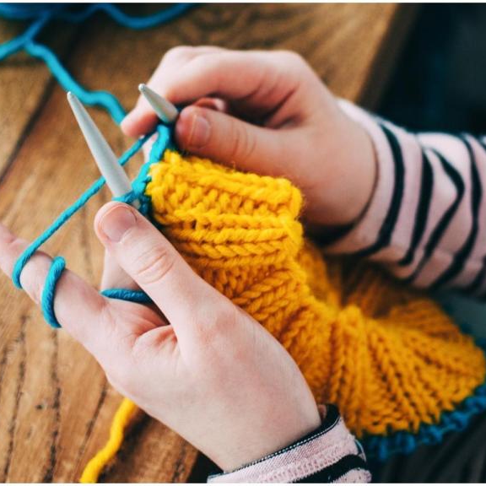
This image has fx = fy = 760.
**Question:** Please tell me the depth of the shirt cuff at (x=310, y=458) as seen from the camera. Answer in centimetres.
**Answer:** 33.4 centimeters.

